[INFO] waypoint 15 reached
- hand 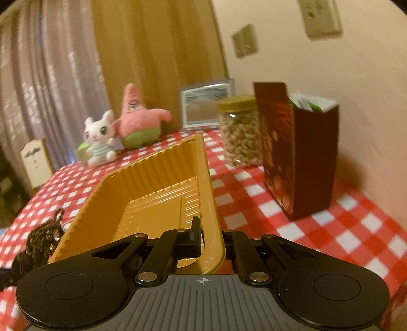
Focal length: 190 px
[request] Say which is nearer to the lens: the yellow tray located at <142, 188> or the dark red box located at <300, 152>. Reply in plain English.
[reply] It's the dark red box.
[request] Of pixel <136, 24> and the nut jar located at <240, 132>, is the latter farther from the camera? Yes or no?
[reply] No
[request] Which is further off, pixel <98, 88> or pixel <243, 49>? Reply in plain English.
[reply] Farther: pixel <98, 88>
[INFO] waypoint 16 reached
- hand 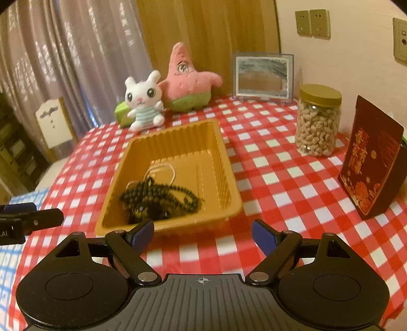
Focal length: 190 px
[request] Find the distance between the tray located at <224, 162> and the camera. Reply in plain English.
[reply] The tray located at <224, 162> sits about 29.0 cm away.
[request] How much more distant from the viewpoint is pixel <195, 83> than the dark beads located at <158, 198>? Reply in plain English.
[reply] Close to 28.4 cm.
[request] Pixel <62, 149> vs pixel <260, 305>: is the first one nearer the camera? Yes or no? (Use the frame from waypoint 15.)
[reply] No
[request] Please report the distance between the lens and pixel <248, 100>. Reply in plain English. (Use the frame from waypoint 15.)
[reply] Roughly 32.4 cm.
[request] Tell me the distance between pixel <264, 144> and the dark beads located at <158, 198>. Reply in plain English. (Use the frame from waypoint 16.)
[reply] 27.6 cm or so.
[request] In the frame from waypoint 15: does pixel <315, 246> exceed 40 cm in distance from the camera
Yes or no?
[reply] No
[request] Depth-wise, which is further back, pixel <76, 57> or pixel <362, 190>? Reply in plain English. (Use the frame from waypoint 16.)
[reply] Pixel <76, 57> is deeper.
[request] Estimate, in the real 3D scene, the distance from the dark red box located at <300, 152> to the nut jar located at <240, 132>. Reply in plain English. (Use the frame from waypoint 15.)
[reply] I'd say 18.5 cm.
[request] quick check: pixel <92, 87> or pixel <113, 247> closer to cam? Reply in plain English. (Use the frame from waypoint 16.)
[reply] Should be pixel <113, 247>.
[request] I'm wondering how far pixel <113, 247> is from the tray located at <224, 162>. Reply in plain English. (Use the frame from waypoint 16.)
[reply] Looks like 23.4 cm.
